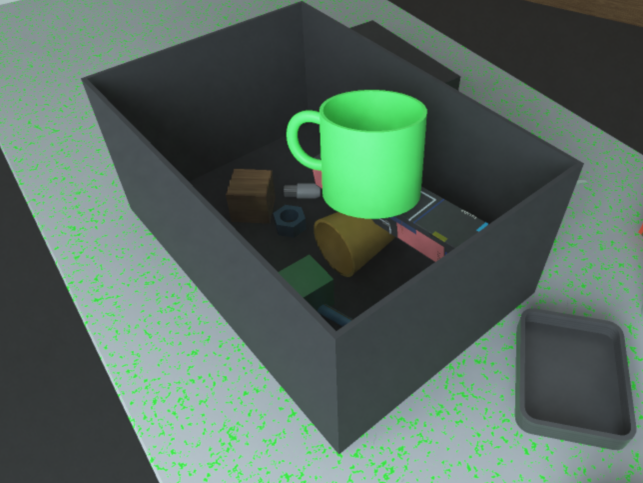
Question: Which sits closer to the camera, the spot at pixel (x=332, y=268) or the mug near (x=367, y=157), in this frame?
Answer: The mug near (x=367, y=157) is closest.

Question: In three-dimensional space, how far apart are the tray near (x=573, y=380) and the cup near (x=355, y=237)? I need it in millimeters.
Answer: It comes to 239 mm.

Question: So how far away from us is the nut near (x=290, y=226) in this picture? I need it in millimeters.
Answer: Estimated at 625 mm.

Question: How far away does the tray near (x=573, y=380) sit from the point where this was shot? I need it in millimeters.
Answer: Somewhere near 504 mm.

